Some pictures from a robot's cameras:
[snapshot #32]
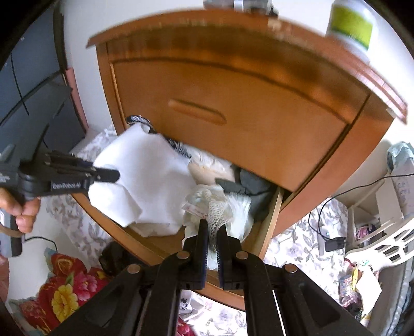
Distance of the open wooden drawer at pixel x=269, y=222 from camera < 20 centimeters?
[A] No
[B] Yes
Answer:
A
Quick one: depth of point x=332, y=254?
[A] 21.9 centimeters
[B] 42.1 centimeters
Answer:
B
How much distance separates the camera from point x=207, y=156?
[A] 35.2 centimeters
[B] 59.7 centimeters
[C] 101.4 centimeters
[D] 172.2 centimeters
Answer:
A
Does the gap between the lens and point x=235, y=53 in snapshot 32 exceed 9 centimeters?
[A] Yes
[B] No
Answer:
A
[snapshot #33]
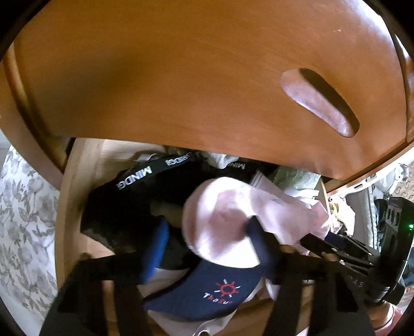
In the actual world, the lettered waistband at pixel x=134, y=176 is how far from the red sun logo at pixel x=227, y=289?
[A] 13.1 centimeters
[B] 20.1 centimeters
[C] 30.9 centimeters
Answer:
A
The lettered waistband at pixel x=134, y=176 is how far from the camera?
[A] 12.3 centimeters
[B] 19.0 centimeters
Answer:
A
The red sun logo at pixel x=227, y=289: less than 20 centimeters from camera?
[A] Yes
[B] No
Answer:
A
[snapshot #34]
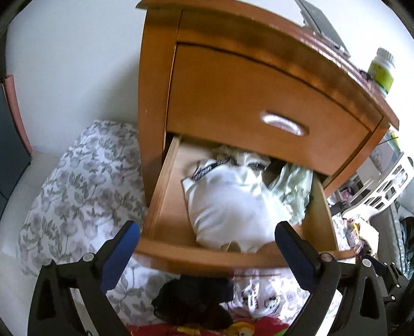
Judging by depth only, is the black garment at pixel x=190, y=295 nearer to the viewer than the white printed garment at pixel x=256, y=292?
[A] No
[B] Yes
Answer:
B
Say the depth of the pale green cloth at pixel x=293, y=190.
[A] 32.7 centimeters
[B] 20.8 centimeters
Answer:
A
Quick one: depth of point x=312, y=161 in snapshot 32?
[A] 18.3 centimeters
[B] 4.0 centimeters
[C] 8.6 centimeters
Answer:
A
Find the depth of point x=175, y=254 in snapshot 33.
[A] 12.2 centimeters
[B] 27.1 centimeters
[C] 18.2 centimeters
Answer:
A
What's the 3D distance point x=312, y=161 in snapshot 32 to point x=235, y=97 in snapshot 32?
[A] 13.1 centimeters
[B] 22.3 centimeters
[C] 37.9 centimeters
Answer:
A
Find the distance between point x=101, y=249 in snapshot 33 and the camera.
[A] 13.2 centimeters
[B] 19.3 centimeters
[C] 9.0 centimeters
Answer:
A
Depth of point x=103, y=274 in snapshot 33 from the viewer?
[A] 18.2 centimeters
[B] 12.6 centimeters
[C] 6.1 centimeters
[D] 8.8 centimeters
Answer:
C
